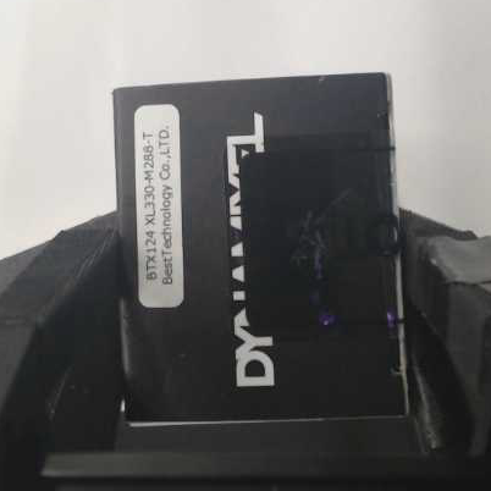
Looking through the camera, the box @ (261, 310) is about 12.7 centimetres away.
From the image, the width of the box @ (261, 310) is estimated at 4.5 centimetres.
